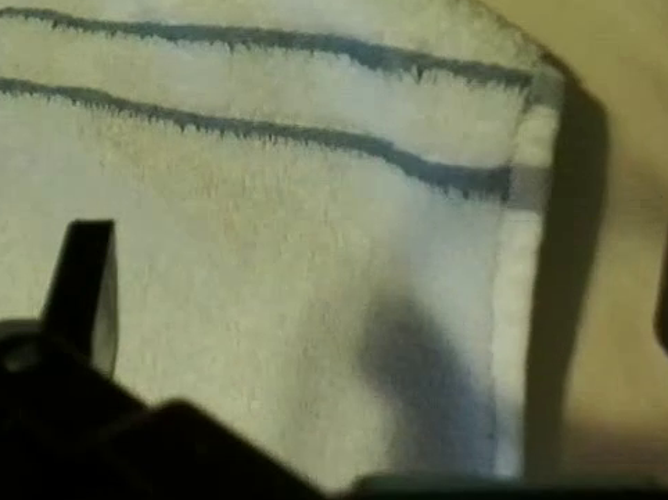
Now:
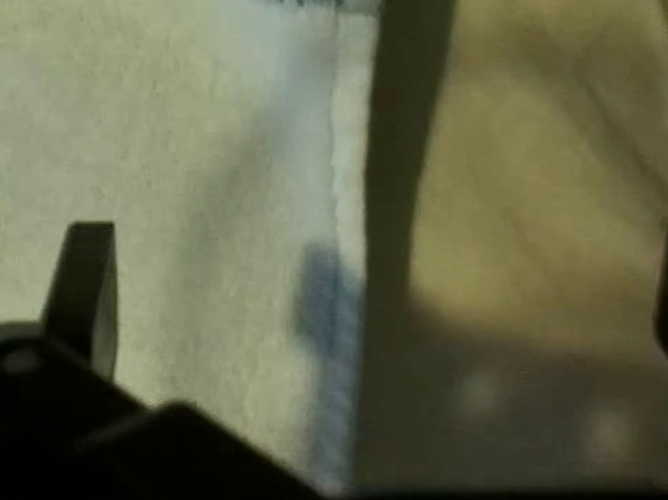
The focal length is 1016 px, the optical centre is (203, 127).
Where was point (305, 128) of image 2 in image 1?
[465, 312]
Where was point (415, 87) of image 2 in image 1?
[566, 274]
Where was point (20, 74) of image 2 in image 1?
[182, 238]
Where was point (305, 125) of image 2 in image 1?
[465, 309]
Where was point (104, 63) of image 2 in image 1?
[265, 233]
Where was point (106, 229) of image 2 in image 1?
on the gripper
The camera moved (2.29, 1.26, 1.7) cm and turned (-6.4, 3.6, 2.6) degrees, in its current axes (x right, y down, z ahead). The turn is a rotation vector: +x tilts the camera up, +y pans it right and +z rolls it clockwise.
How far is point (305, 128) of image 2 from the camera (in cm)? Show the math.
In image 1: (465, 312)
Lens distortion: small
With the camera's turn undone = (465, 312) rotated by (6.4, -3.6, -2.6) degrees = (400, 185)
Disparity in x = 400 - 305 = 95 px
Pixels from centre = 400 - 203 = 197 px
Depth = (focal length × move right - pixels from centre × move ahead) / disparity = (1016 × 2.29 - 197 × 1.7) / 95 = (2326.64 - 334.9) / 95 = 1991.74 / 95 = 21.0 cm
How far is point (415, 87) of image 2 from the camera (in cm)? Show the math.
In image 1: (566, 274)
Lens distortion: small
With the camera's turn undone = (566, 274) rotated by (6.4, -3.6, -2.6) degrees = (496, 143)
Disparity in x = 496 - 415 = 81 px
Pixels from centre = 496 - 203 = 293 px
Depth = (focal length × move right - pixels from centre × move ahead) / disparity = (1016 × 2.29 - 293 × 1.7) / 81 = (2326.64 - 498.1) / 81 = 1828.54 / 81 = 22.6 cm
